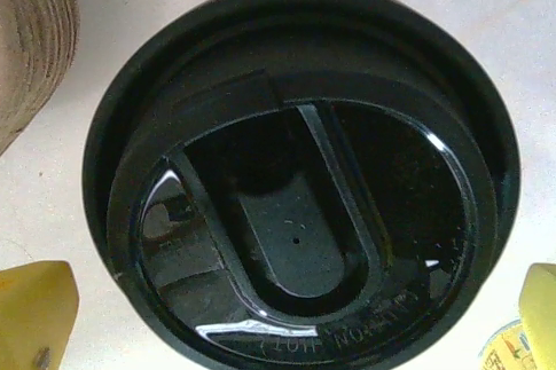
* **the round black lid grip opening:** 8.8 centimetres
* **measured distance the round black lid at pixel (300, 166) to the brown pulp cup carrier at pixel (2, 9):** 8.9 centimetres
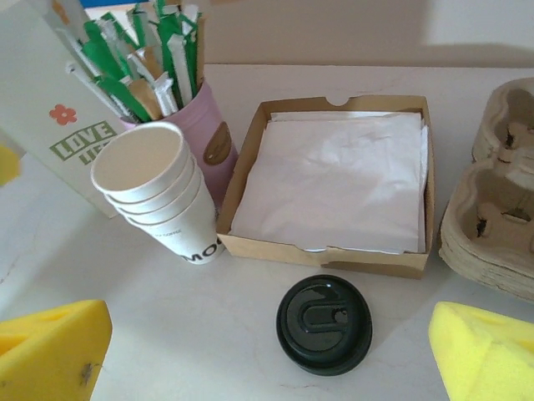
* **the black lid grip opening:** 8.7 centimetres
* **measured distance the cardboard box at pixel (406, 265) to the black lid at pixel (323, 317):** 9.2 centimetres
